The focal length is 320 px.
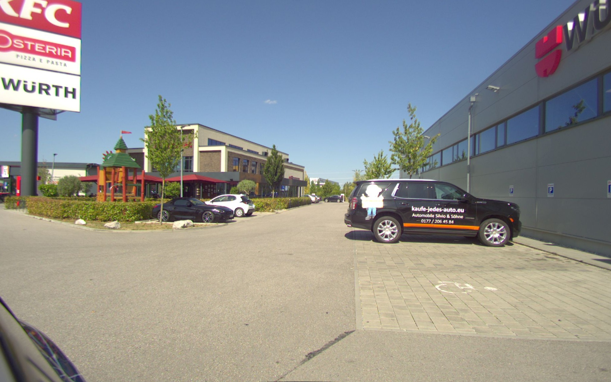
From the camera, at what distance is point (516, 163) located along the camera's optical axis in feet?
39.2

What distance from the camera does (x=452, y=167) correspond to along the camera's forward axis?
19.6 metres

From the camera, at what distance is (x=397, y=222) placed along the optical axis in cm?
956

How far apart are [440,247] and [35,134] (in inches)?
1451

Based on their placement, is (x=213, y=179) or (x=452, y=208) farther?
(x=213, y=179)

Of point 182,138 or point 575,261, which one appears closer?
point 575,261

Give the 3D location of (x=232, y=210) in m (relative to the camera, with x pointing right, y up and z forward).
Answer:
(-4.45, -1.28, 20.65)

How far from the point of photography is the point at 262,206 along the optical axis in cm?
2580

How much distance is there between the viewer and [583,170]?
28.1 ft

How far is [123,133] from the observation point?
21.4m

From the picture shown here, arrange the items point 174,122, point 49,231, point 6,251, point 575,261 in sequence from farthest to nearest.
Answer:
point 174,122 → point 49,231 → point 6,251 → point 575,261

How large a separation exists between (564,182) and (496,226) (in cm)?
241

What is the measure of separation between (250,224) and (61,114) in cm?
3022

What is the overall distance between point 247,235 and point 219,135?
105ft

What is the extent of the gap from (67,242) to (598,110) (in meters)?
15.4

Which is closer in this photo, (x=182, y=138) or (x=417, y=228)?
(x=417, y=228)

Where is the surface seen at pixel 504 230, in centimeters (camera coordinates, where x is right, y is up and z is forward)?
(590, -115, 918)

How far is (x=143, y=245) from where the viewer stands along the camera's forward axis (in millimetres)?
9340

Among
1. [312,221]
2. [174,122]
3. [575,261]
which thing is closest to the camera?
[575,261]

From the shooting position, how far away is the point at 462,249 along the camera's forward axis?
28.4ft

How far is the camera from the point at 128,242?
33.6ft

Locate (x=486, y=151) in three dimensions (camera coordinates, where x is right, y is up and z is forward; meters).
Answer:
(8.68, 1.75, 14.84)

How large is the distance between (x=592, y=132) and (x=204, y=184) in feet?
90.9
